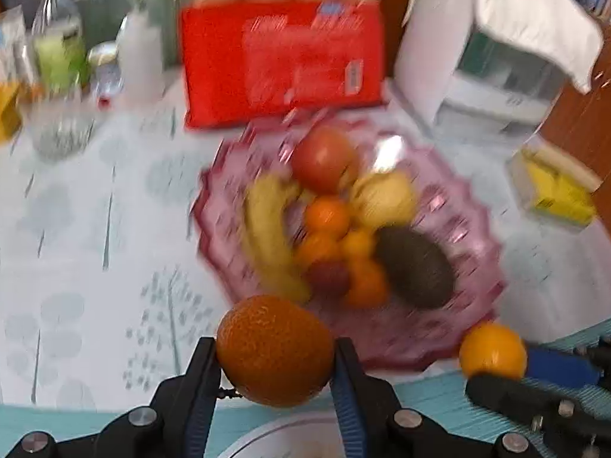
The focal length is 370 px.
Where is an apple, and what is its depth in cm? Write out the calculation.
Position in the image: (325, 163)
Edges: (301, 140), (350, 184)
Apparent size = √((350 − 301)² + (184 − 140)²) = 66 px
Actual size ≈ 6.2 cm
Depth = focal length × actual size ÷ apparent size = 370 × 6.2 ÷ 66 = 34.8 cm
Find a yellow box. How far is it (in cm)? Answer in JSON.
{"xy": [544, 189], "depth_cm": 39.3}
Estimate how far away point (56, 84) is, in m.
0.425
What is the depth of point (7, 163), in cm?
38.4
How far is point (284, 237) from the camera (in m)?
0.286
